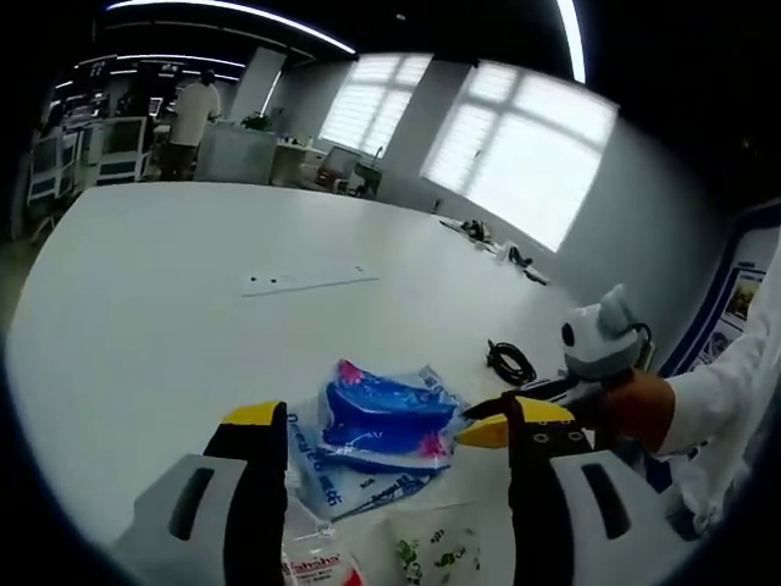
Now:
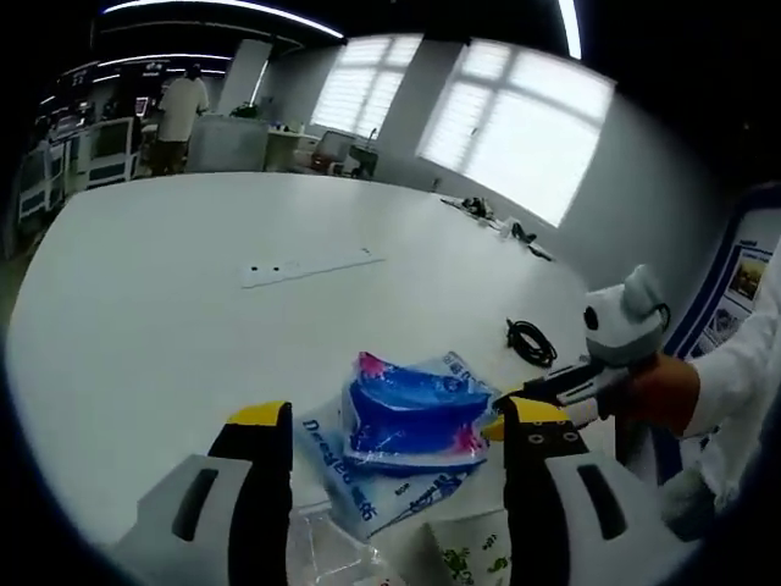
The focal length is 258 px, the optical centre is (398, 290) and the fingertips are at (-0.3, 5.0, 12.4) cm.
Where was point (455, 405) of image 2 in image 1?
[423, 413]
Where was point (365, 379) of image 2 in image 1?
[343, 383]
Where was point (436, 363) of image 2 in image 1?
[411, 376]
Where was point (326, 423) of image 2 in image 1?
[304, 417]
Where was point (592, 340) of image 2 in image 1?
[570, 355]
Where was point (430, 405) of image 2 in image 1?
[399, 411]
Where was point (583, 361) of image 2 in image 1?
[560, 376]
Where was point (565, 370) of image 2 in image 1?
[541, 383]
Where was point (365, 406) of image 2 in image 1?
[340, 406]
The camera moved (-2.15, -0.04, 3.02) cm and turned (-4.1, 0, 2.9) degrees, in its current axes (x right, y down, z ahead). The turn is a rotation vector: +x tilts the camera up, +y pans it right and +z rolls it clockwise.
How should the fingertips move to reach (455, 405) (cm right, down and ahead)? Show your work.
In image 1: (423, 413)
Lens distortion: too large to triangulate
Depth ≈ 20.4 cm
Right of the camera ≈ 5.0 cm
Down from the camera ≈ 10.0 cm
From the fingertips = (right, down, depth) - fingertips = (5.0, 10.0, 20.4) - (-0.3, 5.0, 12.4) = (5.3, 5.0, 8.0) cm
Is that point where the fingertips would close? no
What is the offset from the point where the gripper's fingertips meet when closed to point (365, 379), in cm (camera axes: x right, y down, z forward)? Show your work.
In image 1: (343, 383)
Lens distortion: too large to triangulate
Depth ≈ 21.4 cm
Right of the camera ≈ -2.8 cm
Down from the camera ≈ 7.7 cm
From the fingertips = (right, down, depth) - fingertips = (-2.8, 7.7, 21.4) - (-0.3, 5.0, 12.4) = (-2.5, 2.7, 9.0) cm
Is that point where the fingertips would close? no
